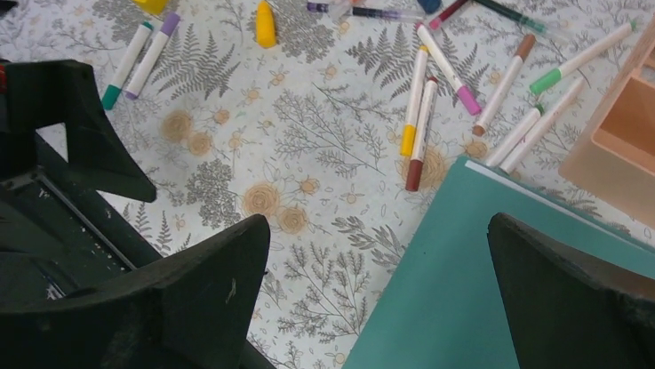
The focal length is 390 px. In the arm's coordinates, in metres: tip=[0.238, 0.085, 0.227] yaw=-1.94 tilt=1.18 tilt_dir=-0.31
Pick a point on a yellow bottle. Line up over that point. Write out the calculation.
Yellow bottle: at (265, 20)
Spot straight below the gripper: (417, 260)
Offset right in the picture ≈ -0.168 m
Offset up in the picture ≈ 0.277 m
Picture right, in the arm's axes = (cos(yaw), sin(yaw)) = (cos(-1.94), sin(-1.94)) = (-0.361, -0.933)
Picture up, in the arm's axes = (-sin(yaw), cos(yaw)) = (0.933, -0.361)
Move = offset right × picture right + offset up × picture up = -0.168 × (-0.361, -0.933) + 0.277 × (0.933, -0.361) = (0.319, 0.057) m
Goal = tip + move = (0.238, 0.085) + (0.319, 0.057) = (0.557, 0.142) m
Length of the move = √(0.319² + 0.057²) = 0.324 m
Lined up before the move (within 0.02 m)? 0.324 ≥ 0.02, so no
